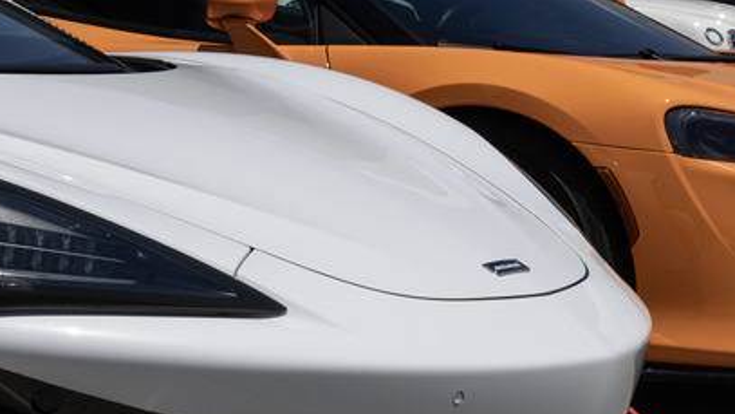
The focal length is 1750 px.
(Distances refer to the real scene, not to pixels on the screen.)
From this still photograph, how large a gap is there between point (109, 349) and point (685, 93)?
2.12 m

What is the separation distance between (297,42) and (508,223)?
5.43ft

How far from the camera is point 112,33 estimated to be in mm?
4473

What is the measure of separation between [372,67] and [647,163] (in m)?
0.72

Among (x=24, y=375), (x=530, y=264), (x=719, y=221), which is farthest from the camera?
(x=719, y=221)

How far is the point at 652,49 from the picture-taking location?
4.43m

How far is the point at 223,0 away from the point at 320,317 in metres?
1.73

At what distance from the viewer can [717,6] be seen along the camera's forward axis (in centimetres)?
999

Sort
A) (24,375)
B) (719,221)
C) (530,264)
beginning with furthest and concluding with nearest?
(719,221) → (530,264) → (24,375)

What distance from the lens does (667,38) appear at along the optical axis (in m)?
4.63

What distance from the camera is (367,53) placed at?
417cm

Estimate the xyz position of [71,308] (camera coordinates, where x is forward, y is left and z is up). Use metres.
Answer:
(2.08, 0.35, -0.12)

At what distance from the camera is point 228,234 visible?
2275 millimetres

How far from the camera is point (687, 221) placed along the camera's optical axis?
3780mm

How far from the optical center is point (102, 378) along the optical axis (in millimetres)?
2047

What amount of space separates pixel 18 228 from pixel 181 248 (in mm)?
200

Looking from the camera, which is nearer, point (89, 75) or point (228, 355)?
point (228, 355)

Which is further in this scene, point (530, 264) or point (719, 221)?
point (719, 221)

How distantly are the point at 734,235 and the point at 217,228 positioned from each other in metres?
1.77

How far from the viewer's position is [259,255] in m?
2.26

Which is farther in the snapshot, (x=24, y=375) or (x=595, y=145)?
(x=595, y=145)

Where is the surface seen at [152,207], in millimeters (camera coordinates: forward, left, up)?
(2266, 276, 0)

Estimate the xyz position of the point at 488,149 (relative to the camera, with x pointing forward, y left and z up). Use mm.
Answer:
(3223, -223, 106)
